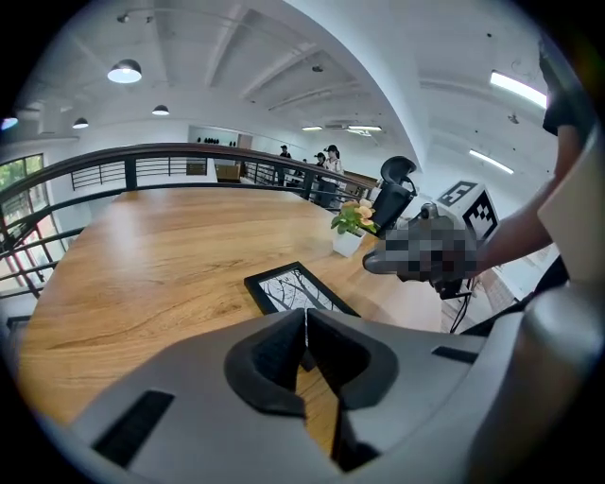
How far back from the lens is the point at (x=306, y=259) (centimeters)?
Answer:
31.9 centimeters
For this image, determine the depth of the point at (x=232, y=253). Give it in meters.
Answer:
0.268 meters
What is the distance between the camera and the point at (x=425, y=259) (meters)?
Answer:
0.142 meters
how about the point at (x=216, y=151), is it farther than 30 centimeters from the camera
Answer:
yes
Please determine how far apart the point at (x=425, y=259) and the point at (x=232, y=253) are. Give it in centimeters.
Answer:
31.8 centimeters
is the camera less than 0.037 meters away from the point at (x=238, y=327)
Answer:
no
